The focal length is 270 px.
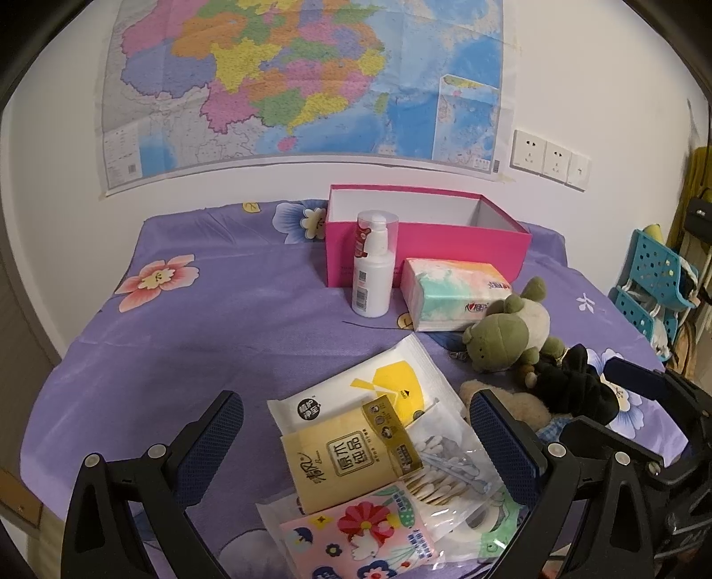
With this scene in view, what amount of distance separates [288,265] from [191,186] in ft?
1.044

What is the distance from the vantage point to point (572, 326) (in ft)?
0.982

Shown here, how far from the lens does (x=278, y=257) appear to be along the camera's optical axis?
0.404 m

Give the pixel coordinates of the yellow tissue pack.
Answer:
(343, 463)

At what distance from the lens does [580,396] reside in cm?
17.4

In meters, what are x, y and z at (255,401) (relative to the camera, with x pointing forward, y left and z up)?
(0.210, 0.085, -0.075)

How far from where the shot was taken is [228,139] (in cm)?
41.3

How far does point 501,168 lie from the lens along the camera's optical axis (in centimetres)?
45.4

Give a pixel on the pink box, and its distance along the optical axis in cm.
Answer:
(427, 250), 32.2 cm

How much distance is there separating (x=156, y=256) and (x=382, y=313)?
434 mm

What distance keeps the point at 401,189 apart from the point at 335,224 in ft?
0.651

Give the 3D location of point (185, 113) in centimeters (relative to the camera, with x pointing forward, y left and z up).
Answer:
(37.1, 35.4, 40.6)

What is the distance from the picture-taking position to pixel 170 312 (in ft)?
0.945

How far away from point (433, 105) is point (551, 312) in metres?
0.412

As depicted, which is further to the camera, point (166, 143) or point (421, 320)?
point (166, 143)

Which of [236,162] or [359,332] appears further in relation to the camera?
[236,162]

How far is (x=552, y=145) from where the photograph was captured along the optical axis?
0.405 metres

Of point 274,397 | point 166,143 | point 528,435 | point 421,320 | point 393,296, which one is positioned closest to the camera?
point 528,435

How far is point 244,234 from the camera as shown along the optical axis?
0.467 m
